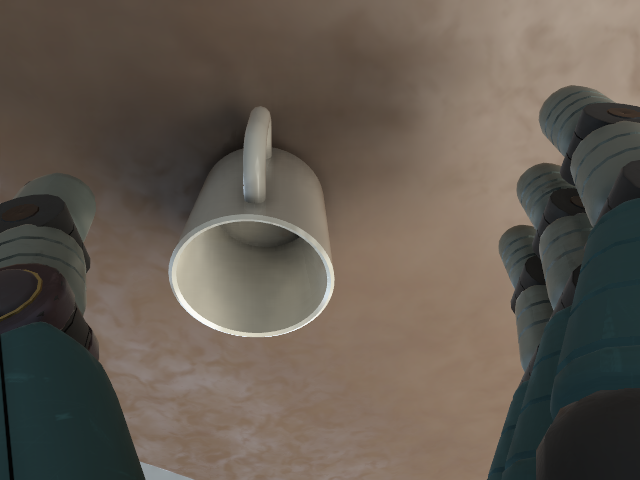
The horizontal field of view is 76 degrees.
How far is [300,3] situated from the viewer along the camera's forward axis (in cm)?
22.4

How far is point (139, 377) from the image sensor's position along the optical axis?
16.32 inches

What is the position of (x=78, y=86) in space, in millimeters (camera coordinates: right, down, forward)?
(-146, -93, 245)

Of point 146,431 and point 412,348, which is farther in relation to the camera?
point 146,431

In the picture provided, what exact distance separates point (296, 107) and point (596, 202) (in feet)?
0.601

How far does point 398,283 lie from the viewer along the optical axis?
1.152 ft

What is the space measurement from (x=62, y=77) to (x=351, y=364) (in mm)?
338

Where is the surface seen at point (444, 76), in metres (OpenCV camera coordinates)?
(0.076, -0.100, 0.250)

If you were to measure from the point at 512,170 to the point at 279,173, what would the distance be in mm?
169

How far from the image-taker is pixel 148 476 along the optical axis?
1.268m

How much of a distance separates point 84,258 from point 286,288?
0.129m

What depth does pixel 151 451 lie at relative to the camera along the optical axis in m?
0.502

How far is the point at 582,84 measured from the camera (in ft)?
0.840

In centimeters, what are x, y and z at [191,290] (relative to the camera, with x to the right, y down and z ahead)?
(-7.6, 3.0, 23.9)

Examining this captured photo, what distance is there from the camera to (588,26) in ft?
0.776

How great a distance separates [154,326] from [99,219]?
11.8 cm

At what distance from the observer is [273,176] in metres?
0.235

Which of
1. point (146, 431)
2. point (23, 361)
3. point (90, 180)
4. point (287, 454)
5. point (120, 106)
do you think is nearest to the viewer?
point (23, 361)

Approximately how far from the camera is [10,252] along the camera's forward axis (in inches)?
5.42

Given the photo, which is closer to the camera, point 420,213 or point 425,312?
point 420,213

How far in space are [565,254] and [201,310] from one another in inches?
7.39

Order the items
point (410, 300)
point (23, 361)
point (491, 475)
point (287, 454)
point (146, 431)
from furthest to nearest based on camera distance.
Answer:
point (287, 454)
point (146, 431)
point (410, 300)
point (491, 475)
point (23, 361)

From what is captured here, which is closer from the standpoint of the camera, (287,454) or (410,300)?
(410,300)
